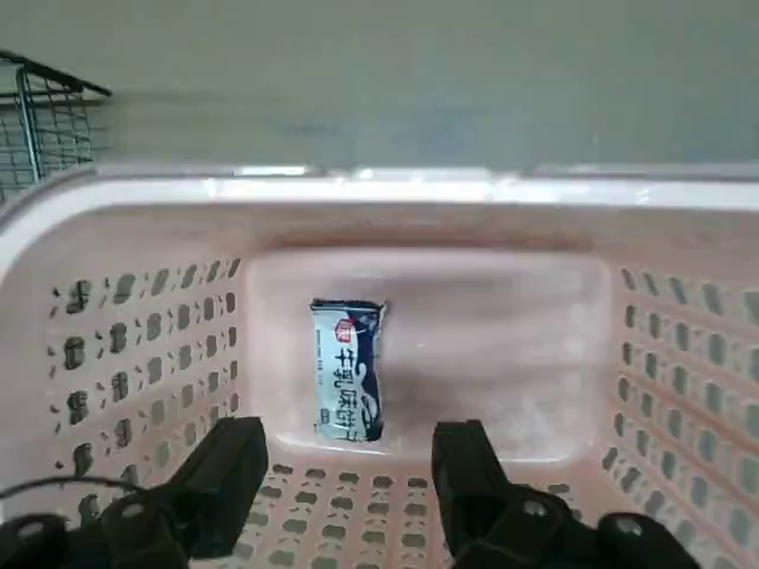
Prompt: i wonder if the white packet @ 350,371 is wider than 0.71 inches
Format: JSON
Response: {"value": true}

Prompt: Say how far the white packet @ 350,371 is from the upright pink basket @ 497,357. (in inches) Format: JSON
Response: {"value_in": 3.7}

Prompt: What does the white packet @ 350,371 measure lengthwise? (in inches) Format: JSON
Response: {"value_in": 3.5}

